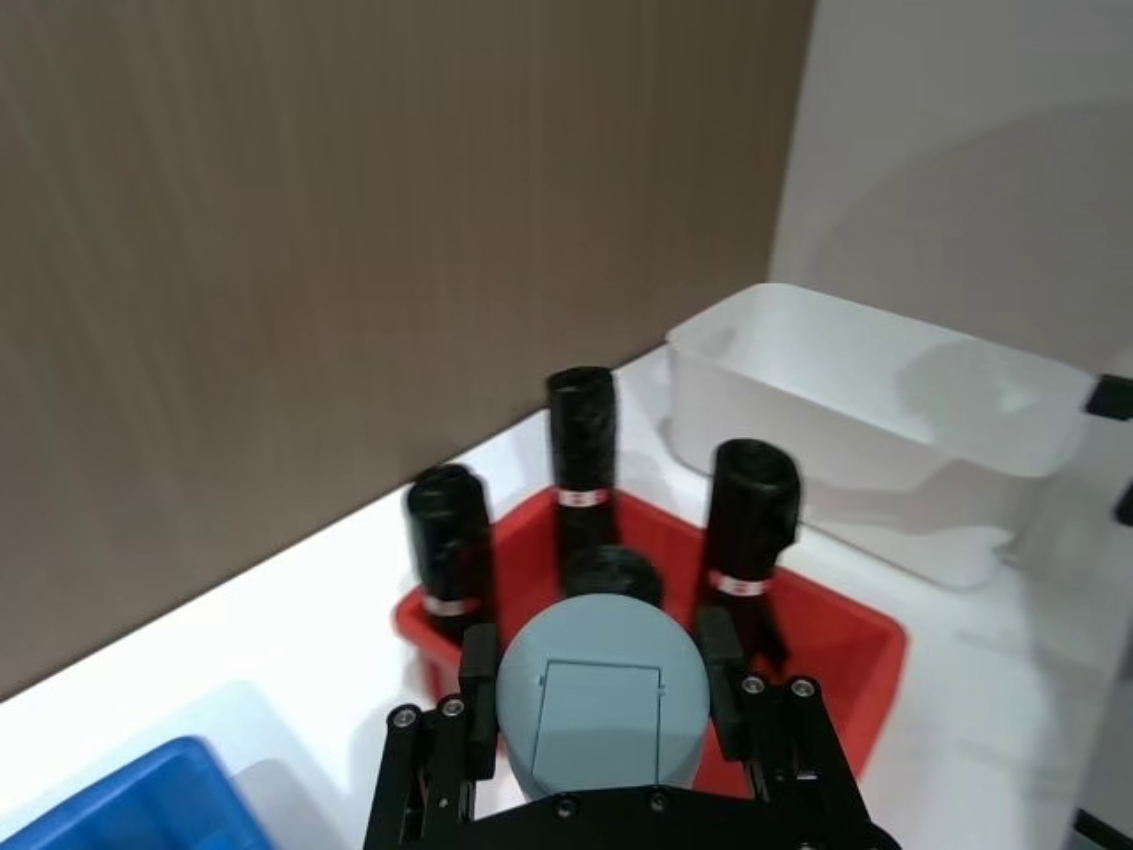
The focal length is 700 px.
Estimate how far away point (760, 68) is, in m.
0.750
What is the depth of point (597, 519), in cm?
44.7
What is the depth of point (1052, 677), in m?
0.437
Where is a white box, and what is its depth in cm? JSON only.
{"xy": [903, 487], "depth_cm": 47.5}
